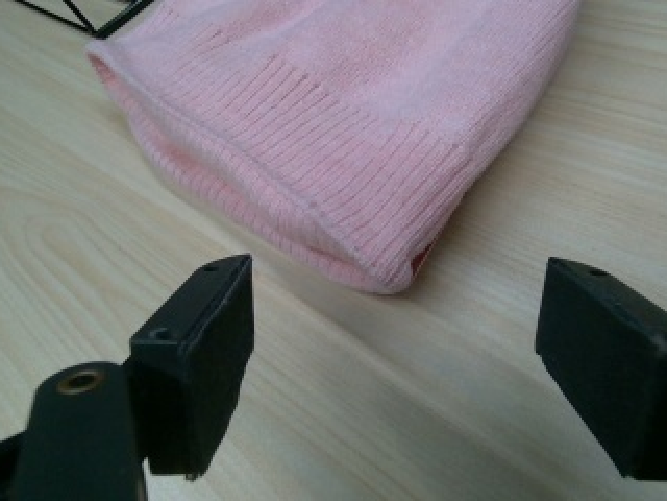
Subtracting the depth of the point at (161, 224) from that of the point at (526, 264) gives -4.8 cm.
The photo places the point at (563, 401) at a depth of 11.3 cm.
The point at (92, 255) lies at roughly 18.4 cm from the camera.
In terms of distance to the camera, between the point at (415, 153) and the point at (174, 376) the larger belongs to the point at (415, 153).
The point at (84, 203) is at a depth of 20.1 cm.
